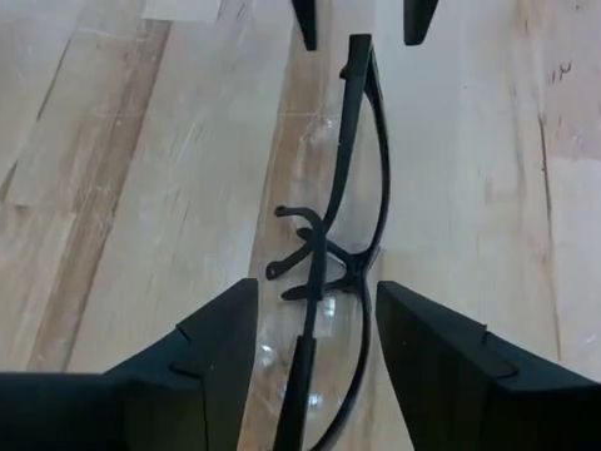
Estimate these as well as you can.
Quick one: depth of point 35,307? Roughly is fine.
18 centimeters

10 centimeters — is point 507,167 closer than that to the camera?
nope

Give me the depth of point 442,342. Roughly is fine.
7 centimeters

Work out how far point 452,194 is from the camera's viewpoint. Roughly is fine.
19 centimeters

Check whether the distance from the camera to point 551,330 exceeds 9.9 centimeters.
yep

